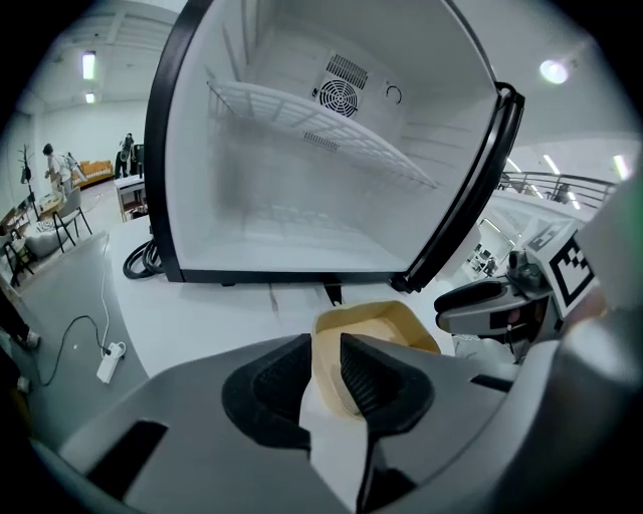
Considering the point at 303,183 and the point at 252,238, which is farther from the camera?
the point at 303,183

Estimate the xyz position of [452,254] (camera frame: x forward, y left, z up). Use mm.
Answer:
(244, -250, 9)

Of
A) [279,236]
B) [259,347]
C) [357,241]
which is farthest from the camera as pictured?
[357,241]

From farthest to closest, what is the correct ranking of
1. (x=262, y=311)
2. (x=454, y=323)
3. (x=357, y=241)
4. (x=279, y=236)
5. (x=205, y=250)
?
(x=357, y=241), (x=279, y=236), (x=262, y=311), (x=205, y=250), (x=454, y=323)

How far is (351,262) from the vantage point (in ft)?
0.769

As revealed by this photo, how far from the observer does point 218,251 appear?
0.155m

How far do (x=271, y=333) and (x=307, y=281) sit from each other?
83mm

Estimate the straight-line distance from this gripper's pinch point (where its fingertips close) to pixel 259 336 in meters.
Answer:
0.102

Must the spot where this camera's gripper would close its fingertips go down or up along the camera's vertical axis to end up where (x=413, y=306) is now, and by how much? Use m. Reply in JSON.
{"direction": "down", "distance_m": 0.052}

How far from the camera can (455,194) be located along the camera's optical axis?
0.206m

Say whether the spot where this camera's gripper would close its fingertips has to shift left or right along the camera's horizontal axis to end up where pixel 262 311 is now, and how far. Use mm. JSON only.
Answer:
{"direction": "left", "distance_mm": 87}

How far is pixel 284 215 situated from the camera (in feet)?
0.938

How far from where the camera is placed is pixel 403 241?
30.1cm

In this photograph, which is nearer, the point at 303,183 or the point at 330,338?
the point at 330,338

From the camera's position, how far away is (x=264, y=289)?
206mm

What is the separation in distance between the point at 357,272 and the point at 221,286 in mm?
200

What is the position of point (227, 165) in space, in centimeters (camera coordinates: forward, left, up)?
(21.4, 16.9, 16.4)

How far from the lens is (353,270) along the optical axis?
22.9cm

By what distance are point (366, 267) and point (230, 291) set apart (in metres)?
0.204

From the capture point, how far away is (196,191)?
12.1cm

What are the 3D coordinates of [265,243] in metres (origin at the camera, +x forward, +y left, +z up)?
(0.196, 0.079, 0.021)

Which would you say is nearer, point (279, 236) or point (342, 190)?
point (279, 236)

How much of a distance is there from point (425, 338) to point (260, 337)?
7.64 inches

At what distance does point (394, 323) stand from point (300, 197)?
0.311 meters

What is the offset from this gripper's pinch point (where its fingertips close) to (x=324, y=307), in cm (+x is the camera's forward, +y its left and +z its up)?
(10.8, 0.9, -1.9)

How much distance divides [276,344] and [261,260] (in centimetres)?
11.1

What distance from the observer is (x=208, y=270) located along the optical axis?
13.9 cm
